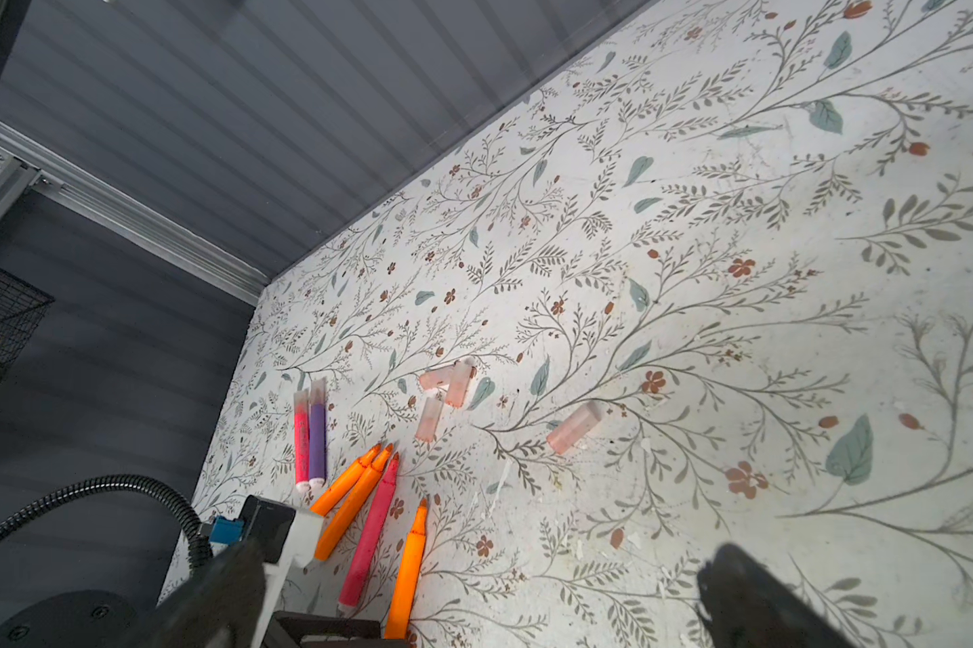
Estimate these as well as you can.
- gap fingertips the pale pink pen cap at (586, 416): 9.1 inches
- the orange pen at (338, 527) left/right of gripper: Left
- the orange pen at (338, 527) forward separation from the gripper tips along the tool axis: 9.1 inches
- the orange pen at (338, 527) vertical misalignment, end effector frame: 10.7 inches down
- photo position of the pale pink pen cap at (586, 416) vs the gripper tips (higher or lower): Higher
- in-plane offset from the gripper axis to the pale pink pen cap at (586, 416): 2.9 inches to the right and 4.5 inches down
